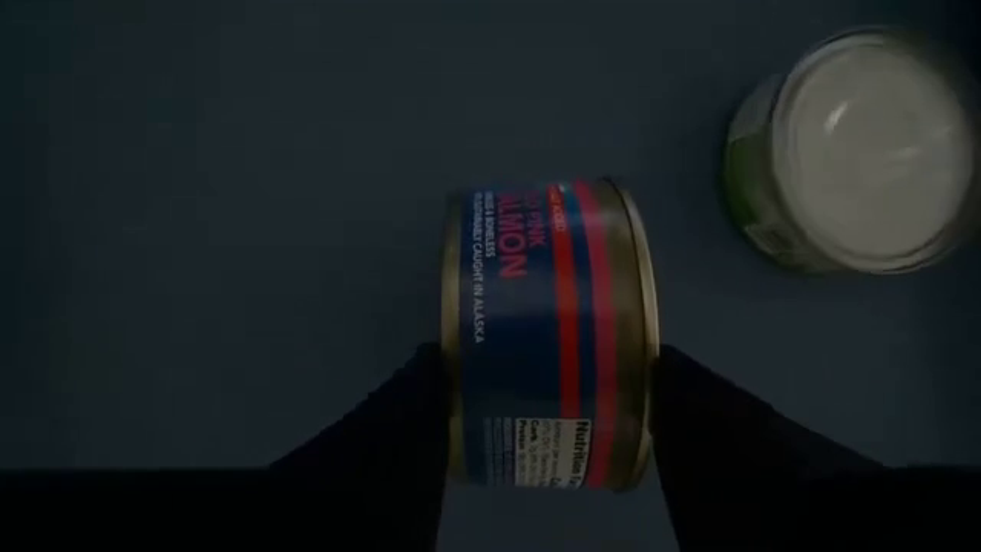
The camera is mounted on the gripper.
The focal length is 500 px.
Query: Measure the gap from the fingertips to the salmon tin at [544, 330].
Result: ~1.7 centimeters
